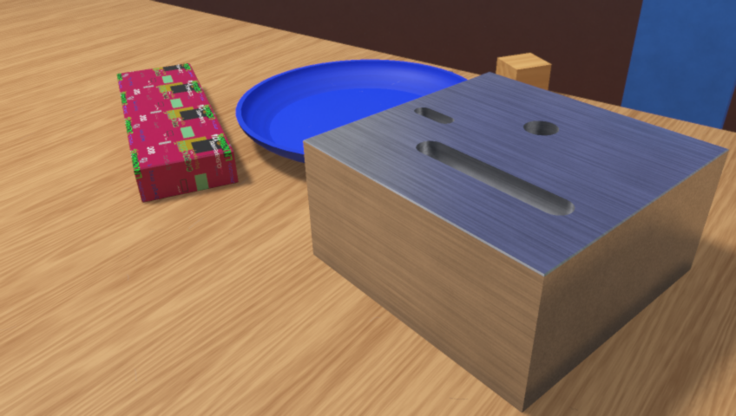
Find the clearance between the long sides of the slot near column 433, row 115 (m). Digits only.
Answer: 0.009
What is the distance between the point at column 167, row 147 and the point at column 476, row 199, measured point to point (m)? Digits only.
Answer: 0.217
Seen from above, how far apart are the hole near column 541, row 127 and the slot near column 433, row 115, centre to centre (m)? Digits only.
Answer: 0.051
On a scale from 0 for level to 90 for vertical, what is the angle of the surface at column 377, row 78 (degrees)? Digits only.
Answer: 35
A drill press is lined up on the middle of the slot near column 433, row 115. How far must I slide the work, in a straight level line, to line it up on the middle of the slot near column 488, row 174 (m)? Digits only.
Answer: 0.062
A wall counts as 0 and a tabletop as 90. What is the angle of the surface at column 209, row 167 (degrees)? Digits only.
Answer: 0
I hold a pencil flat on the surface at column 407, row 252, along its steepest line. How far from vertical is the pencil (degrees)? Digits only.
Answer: 0
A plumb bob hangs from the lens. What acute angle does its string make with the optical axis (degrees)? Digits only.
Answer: 58
